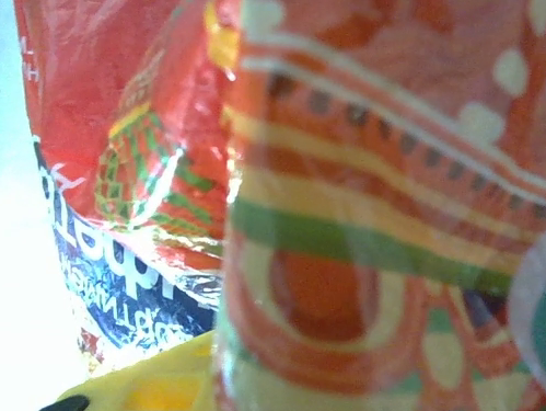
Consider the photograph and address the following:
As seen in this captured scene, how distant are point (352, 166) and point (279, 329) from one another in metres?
0.022

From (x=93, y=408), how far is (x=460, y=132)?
65 mm

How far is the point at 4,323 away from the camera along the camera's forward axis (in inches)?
10.87

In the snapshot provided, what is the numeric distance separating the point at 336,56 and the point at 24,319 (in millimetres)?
278

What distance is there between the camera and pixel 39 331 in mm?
260

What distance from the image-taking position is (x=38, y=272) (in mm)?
248

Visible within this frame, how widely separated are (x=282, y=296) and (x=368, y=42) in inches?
1.36

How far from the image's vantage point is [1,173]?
0.244 m

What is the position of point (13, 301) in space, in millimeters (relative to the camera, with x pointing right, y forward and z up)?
(-157, 266, -58)

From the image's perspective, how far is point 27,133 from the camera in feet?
0.739

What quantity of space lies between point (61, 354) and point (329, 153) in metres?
0.257

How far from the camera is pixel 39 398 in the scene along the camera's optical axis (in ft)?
0.907

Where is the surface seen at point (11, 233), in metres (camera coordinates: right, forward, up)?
(-0.151, 0.252, -0.016)

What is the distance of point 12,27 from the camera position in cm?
21.3

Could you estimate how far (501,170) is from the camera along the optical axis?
6.0 cm

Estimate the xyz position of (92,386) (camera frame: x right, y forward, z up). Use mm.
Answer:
(-28, 69, -28)

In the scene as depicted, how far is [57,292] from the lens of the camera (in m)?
0.244

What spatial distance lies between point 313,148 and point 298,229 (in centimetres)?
1.0
